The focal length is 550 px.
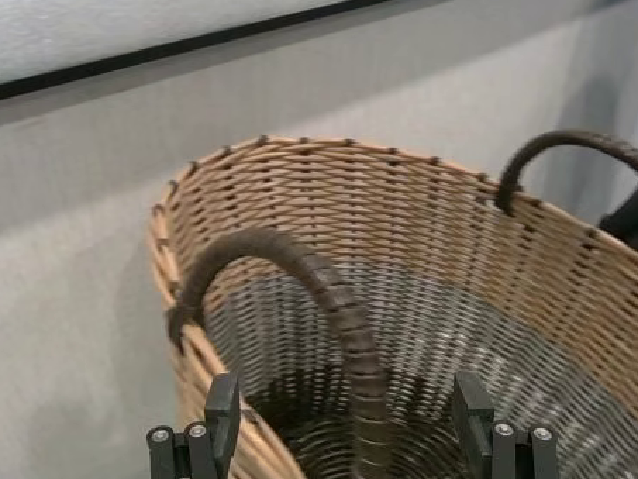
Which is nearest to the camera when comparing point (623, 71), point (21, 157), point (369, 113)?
point (21, 157)

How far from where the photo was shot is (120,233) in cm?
53.6

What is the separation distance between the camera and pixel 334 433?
57.1 cm

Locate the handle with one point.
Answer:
(338, 310)

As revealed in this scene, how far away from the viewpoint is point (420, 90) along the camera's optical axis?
0.76 meters

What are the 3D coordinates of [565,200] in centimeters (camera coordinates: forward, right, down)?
(132.1, 58.9, -9.3)

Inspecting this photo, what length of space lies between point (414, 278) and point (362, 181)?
0.334ft

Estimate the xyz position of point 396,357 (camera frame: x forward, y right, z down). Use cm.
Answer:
(55.2, 7.7, 11.6)

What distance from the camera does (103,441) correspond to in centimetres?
63.4

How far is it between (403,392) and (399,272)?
130 mm

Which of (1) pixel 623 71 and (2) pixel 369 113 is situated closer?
(2) pixel 369 113

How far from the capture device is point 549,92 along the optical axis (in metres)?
1.04

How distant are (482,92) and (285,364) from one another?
1.843 ft

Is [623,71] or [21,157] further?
[623,71]

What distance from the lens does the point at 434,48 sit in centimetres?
74.6

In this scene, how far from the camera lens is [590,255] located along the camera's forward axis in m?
0.39

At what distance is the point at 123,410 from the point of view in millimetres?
635

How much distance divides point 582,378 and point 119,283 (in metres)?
0.43
